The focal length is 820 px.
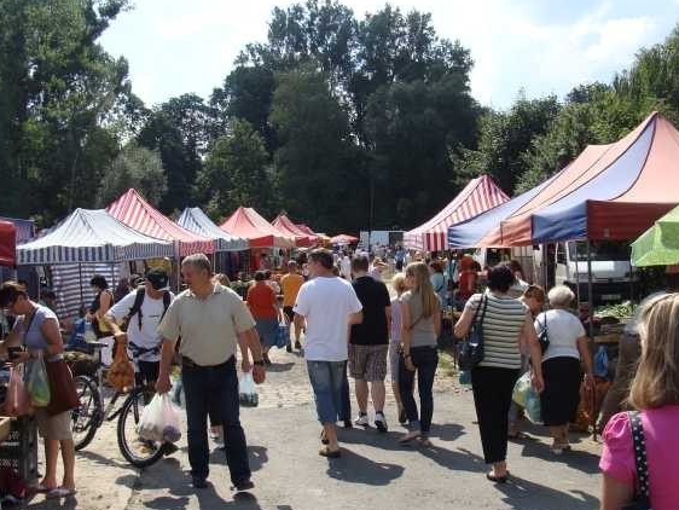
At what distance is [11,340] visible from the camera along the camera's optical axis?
642cm

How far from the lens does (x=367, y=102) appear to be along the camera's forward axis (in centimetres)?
6188

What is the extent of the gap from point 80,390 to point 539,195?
6777mm

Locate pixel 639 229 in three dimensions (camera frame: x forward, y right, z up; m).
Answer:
(8.23, 3.04, 0.26)

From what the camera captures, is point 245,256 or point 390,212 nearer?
point 245,256

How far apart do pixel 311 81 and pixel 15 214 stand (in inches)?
1101

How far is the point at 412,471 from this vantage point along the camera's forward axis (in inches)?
274

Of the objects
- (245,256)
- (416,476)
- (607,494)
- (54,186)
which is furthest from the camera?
(54,186)

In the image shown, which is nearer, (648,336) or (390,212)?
(648,336)

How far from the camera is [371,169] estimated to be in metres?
60.5

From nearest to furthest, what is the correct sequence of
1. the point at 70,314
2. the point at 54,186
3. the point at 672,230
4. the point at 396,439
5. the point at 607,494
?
the point at 607,494 → the point at 672,230 → the point at 396,439 → the point at 70,314 → the point at 54,186

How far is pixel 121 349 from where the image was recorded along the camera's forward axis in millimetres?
8174

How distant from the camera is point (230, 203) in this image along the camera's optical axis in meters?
57.3

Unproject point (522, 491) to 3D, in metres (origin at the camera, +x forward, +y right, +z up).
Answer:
(6.32, 1.42, -1.83)

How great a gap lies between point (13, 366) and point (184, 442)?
2.71 metres

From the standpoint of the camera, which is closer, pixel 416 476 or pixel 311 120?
pixel 416 476

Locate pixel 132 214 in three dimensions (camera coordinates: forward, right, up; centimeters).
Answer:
(1880, -473, 93)

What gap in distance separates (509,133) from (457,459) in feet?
94.3

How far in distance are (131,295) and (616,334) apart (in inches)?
206

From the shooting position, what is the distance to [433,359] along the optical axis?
7912 mm

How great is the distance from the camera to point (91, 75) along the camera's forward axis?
41.7m

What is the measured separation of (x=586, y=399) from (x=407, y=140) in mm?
51708

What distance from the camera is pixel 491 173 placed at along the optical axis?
3478 cm
